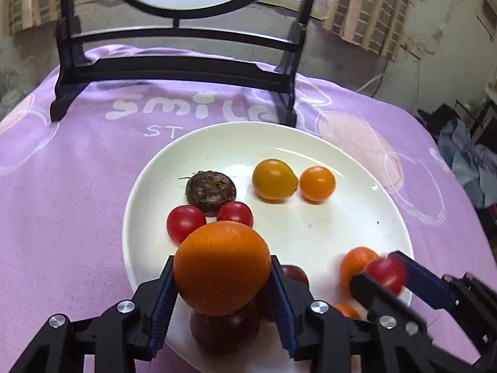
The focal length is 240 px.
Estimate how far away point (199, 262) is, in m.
0.091
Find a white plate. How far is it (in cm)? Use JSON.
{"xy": [307, 236], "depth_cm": 20.0}
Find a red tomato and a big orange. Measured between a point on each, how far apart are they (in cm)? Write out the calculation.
Red tomato: pixel (186, 219), depth ≈ 16.4 cm
Big orange: pixel (222, 264), depth ≈ 9.1 cm
Difference across the image ≈ 2.8 cm
Depth difference = 16.4 - 9.1 = 7.3 cm
Total distance = sqrt(difference across the image^2 + depth difference^2) = sqrt(2.8^2 + 7.3^2) = 7.8 cm
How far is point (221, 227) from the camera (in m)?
0.100
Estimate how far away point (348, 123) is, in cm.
33.3
